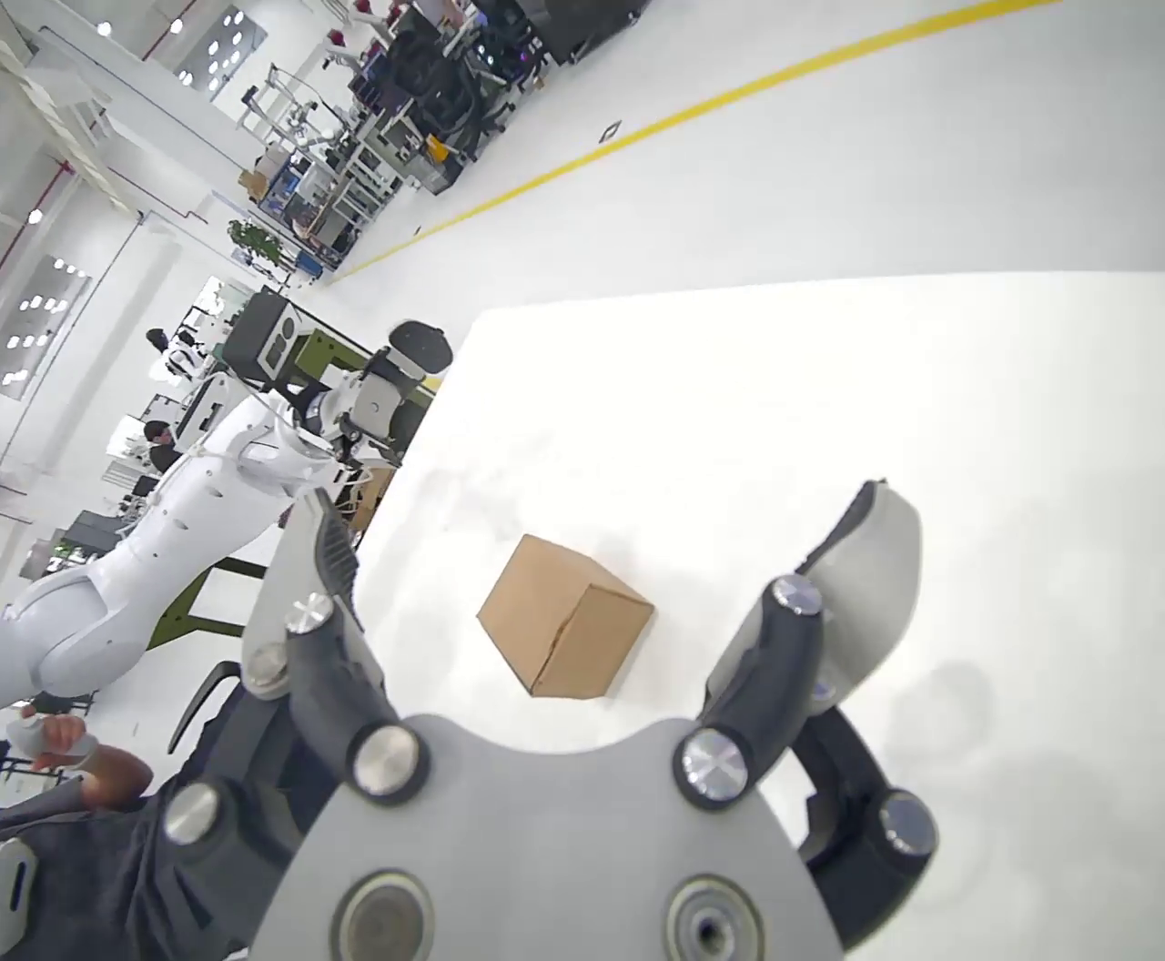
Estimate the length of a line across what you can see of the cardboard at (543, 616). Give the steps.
Physical size ≈ 11.3 cm
Edge pixels: (494, 587), (622, 663)
Size in pixels = sqrt((622 - 494)^2 + (663 - 587)^2) = 149 px
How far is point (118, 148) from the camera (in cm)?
483.9
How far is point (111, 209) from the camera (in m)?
4.912
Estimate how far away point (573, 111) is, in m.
2.710
